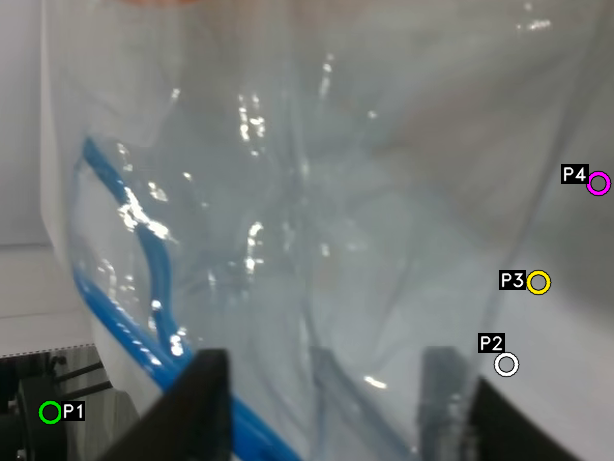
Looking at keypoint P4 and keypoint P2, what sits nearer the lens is keypoint P4.
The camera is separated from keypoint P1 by 10 cm.
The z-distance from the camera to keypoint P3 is 15 cm.
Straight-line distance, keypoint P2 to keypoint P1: 11 cm.
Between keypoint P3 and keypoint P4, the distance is 3 cm.
